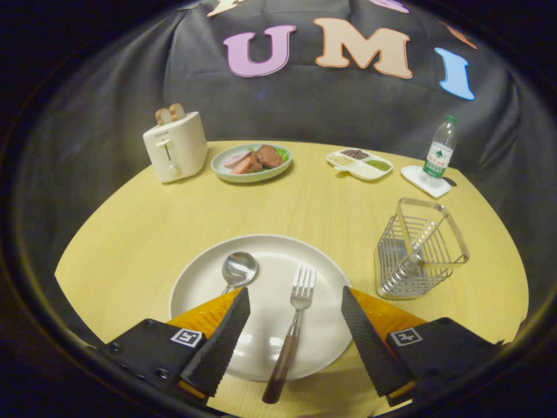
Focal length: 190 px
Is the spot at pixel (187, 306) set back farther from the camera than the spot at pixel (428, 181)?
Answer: Nope.
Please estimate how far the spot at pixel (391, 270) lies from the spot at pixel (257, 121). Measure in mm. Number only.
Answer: 758
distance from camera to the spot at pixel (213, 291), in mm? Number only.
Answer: 219
